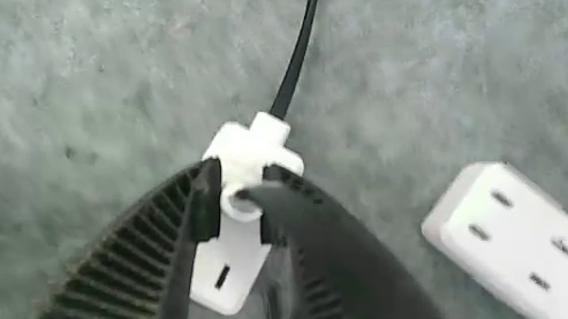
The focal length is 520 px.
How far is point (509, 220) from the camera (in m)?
0.150
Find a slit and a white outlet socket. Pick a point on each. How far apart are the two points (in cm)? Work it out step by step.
Slit: pixel (219, 279), depth ≈ 13.6 cm
White outlet socket: pixel (527, 249), depth ≈ 14.8 cm
Difference across the image ≈ 8.6 cm
Depth difference = 14.8 − 13.6 = 1.2 cm
Straight-line distance = √(difference across the image² + depth difference²) = √(8.6² + 1.2²) = 8.7 cm
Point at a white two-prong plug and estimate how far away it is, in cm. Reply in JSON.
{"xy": [245, 158], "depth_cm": 13.9}
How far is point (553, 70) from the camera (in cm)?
18.1
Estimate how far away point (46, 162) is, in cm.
16.4
